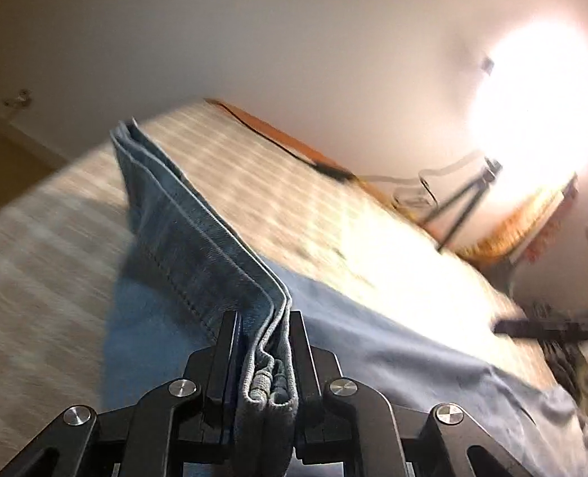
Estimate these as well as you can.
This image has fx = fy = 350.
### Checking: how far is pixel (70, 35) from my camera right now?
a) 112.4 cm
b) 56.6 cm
b) 56.6 cm

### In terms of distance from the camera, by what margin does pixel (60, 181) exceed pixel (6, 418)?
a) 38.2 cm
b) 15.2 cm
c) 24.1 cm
b) 15.2 cm

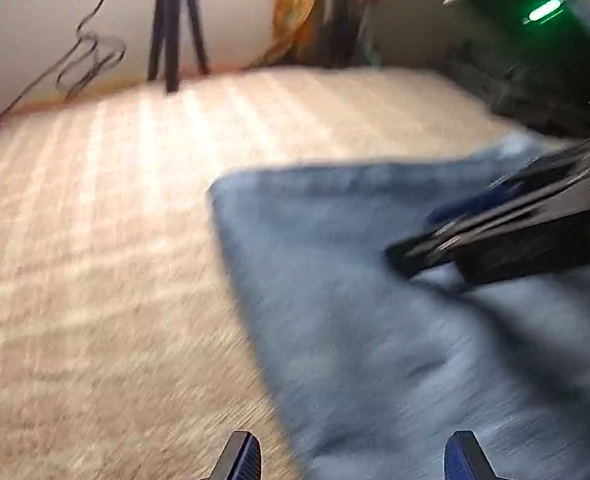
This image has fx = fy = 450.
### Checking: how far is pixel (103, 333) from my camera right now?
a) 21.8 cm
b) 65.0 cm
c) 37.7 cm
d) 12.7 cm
a) 21.8 cm

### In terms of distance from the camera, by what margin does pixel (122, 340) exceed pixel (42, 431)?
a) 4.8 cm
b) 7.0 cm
a) 4.8 cm

